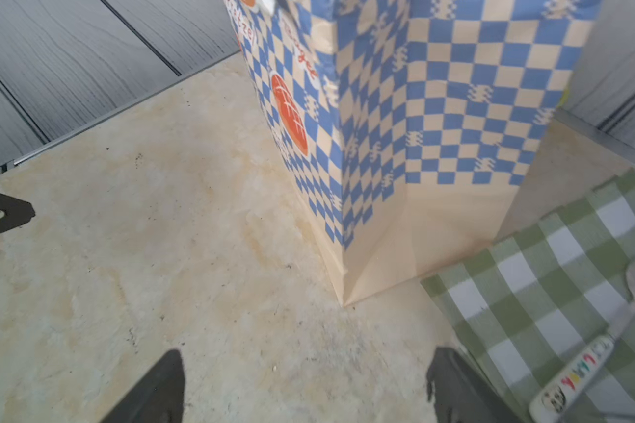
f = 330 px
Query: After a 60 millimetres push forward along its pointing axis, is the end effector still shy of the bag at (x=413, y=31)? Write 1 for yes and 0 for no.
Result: 1
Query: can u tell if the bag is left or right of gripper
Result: right
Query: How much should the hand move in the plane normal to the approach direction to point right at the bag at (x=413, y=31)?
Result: right by 46 millimetres and up by 72 millimetres
